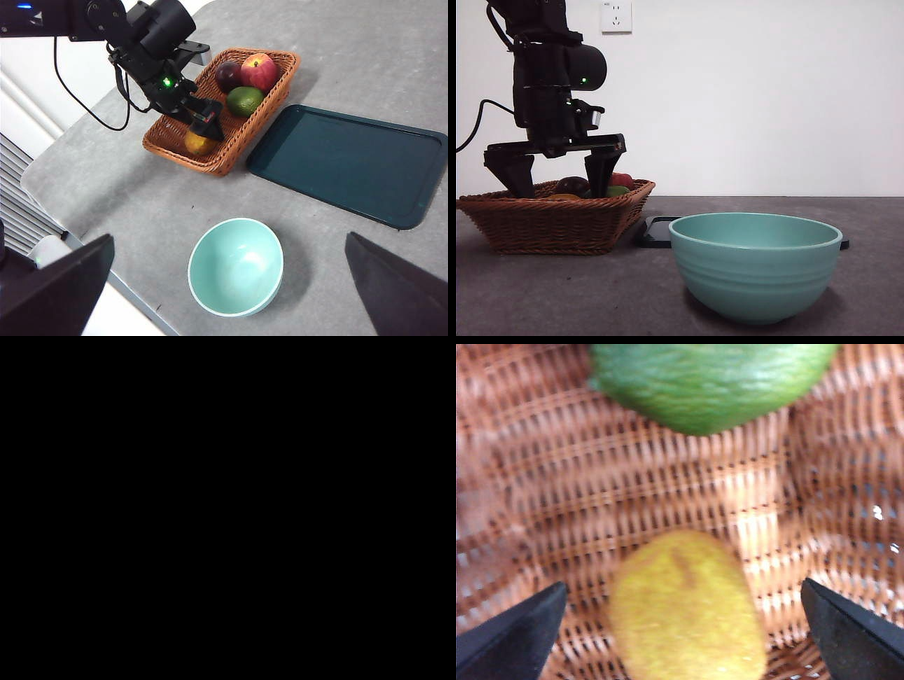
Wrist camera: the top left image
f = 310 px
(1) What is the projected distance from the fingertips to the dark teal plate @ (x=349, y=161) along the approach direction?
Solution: 33.6 cm
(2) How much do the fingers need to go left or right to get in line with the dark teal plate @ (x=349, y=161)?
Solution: Right by 17.8 cm
